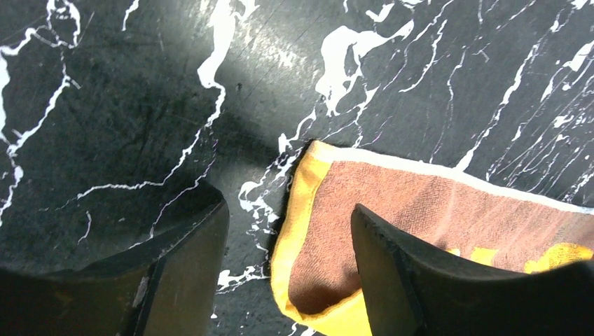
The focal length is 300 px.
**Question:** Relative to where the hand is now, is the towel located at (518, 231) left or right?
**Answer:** right

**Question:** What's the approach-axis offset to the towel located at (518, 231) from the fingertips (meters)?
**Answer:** 0.055 meters

